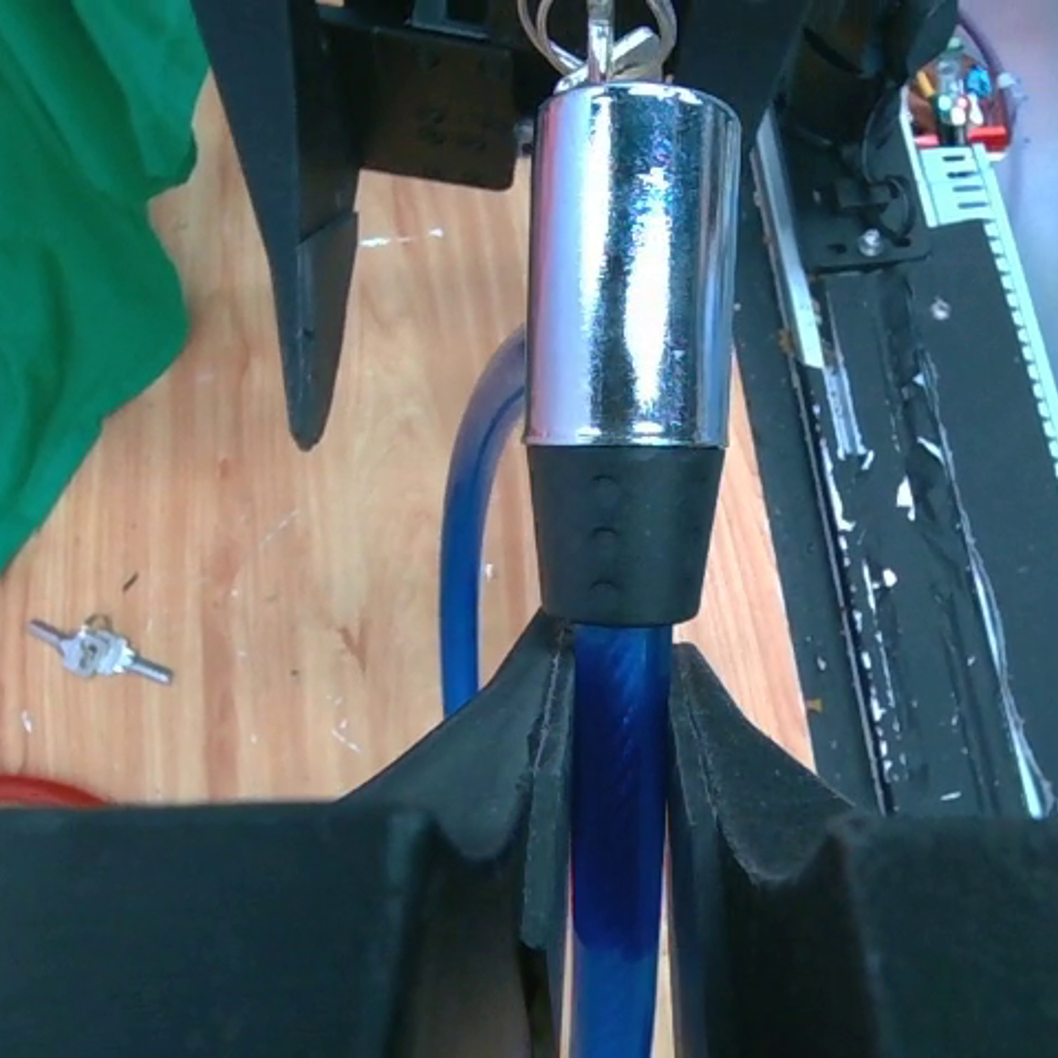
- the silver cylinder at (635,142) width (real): 2.2 cm
